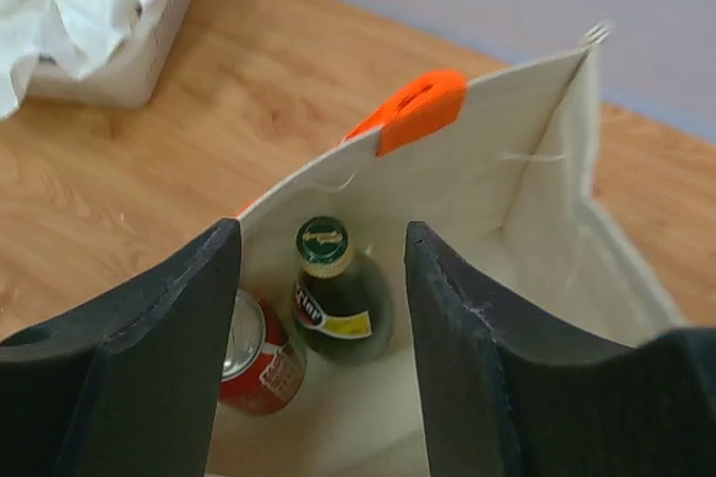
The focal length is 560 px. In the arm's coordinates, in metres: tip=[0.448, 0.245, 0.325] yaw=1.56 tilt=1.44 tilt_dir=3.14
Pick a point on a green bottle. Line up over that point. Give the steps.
Green bottle: pixel (329, 284)
Where the gripper would land: (369, 412)
Gap right in the picture ≈ -0.013 m
Gap up in the picture ≈ 0.040 m
Picture right, in the arm's axes = (cos(yaw), sin(yaw)) = (cos(1.56), sin(1.56)) = (0.011, 1.000)
Picture up, in the arm's axes = (-sin(yaw), cos(yaw)) = (-1.000, 0.011)
Move = gap right × picture right + gap up × picture up = -0.013 × (0.011, 1.000) + 0.040 × (-1.000, 0.011) = (-0.040, -0.013) m
New position = tip + move = (0.448, 0.245) + (-0.040, -0.013) = (0.408, 0.232) m
Length of the move = √((-0.040)² + (-0.013)²) = 0.042 m
Lined up before moving (within 0.02 m)? 0.042 ≥ 0.02, so no
